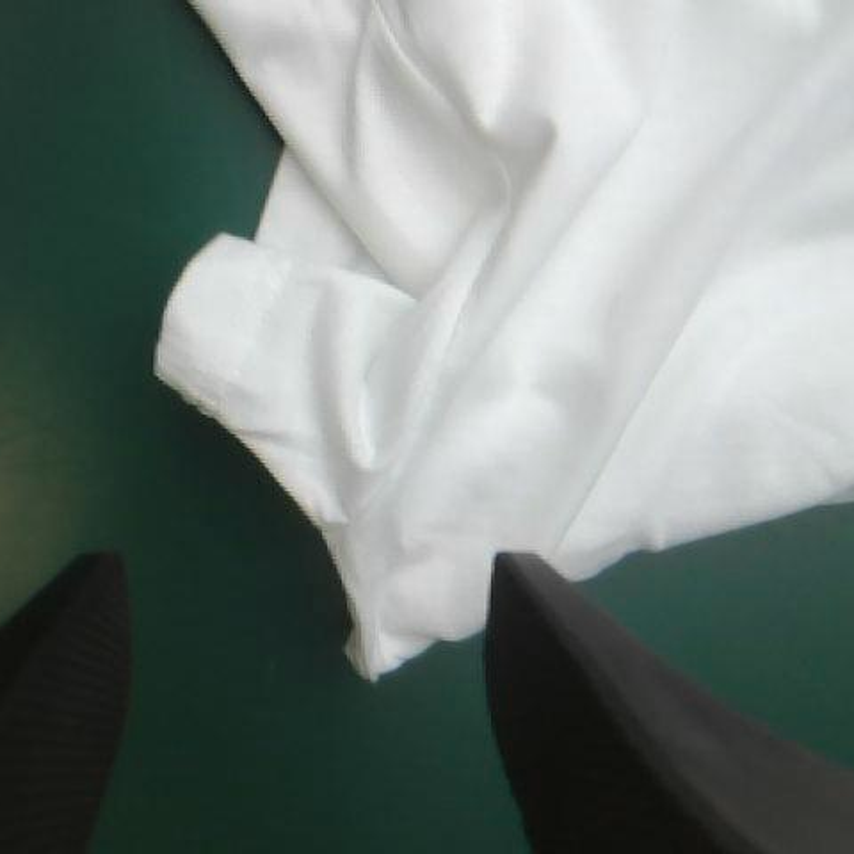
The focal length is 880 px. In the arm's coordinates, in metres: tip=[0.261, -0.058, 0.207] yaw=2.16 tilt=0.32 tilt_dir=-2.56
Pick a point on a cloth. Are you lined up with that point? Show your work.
Cloth: at (552, 301)
Going straight down, the gripper lands at: (311, 484)
Offset right in the image ≈ 0.069 m
Offset up in the image ≈ 0.046 m
Image right, in the arm's axes = (cos(yaw), sin(yaw)) = (cos(2.16), sin(2.16)) = (-0.556, 0.831)
Image up, in the arm's axes = (-sin(yaw), cos(yaw)) = (-0.831, -0.556)
Move = offset right × image right + offset up × image up = 0.069 × (-0.556, 0.831) + 0.046 × (-0.831, -0.556) = (-0.077, 0.032) m
New position = tip + move = (0.261, -0.058) + (-0.077, 0.032) = (0.184, -0.026) m
Length of the move = √((-0.077)² + 0.032²) = 0.083 m
Lined up (within 0.02 m)? 0.083 ≥ 0.02, so no
